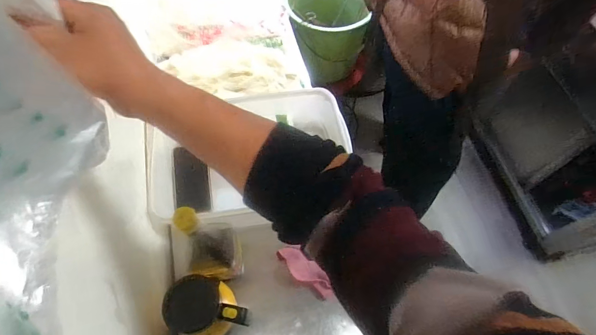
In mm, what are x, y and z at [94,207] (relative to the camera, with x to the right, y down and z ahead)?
(-260, 52, 446)

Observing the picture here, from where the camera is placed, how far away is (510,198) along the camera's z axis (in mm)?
1559

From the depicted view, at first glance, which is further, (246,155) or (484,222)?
(484,222)

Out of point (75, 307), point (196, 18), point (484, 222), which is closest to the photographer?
point (75, 307)

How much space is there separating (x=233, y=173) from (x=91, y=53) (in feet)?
0.513

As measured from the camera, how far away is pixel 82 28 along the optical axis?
0.299 meters

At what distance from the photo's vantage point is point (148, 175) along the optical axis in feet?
2.228

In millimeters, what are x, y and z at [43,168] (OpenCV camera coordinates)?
(-202, 1, 276)

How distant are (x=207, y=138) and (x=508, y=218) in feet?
5.439

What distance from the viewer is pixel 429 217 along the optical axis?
64.00 inches

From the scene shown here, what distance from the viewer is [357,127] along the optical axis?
1.571 metres

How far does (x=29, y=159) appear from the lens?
0.862 ft

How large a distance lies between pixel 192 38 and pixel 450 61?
661 mm

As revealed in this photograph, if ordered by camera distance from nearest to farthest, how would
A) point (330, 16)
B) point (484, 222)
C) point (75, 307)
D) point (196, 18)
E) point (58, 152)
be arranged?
point (58, 152), point (75, 307), point (196, 18), point (330, 16), point (484, 222)

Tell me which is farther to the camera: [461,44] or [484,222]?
[484,222]

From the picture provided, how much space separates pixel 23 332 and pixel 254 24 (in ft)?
2.877

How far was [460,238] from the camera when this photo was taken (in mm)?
1596

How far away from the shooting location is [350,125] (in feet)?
5.214

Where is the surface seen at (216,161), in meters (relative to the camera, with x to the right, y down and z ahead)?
(-0.079, -0.006, 0.337)

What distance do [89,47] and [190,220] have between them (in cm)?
26.2

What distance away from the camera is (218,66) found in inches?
34.64

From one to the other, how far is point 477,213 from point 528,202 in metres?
0.206
